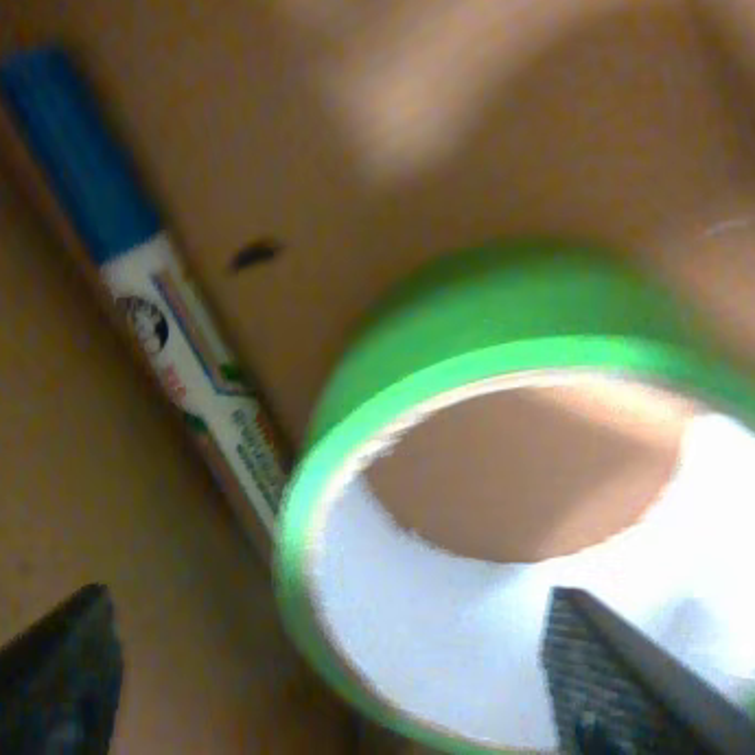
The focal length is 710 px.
To line up with the blue-capped marker near (136, 276), the gripper must shift left.
Measured along the approach axis, the fingertips are short of the blue-capped marker near (136, 276) by 64 millimeters.
To grasp the green tape roll near (574, 493), the jaws have to slide right.
In the pointing direction, the distance still to close between the jaws and the green tape roll near (574, 493) is 65 millimeters.
